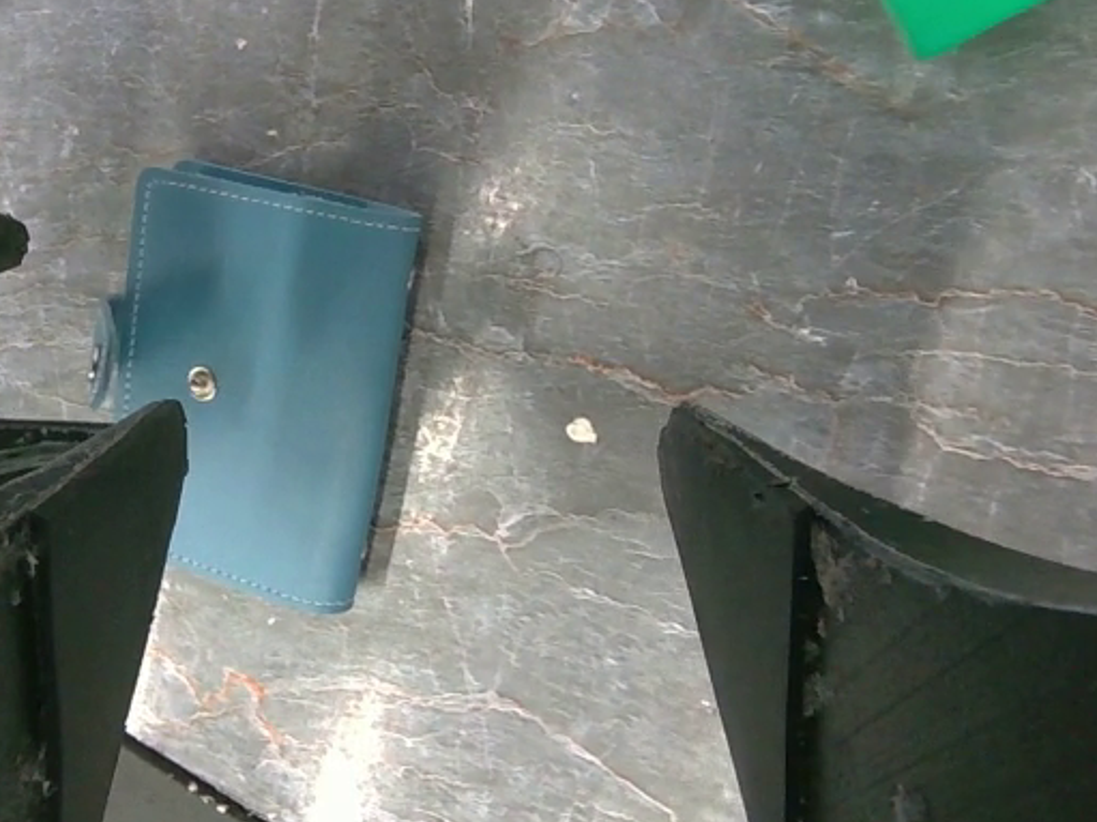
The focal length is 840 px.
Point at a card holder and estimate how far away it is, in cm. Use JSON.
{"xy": [256, 316], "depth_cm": 20.9}
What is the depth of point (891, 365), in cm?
17.5
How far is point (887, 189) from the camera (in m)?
0.17
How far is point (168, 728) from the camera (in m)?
0.26
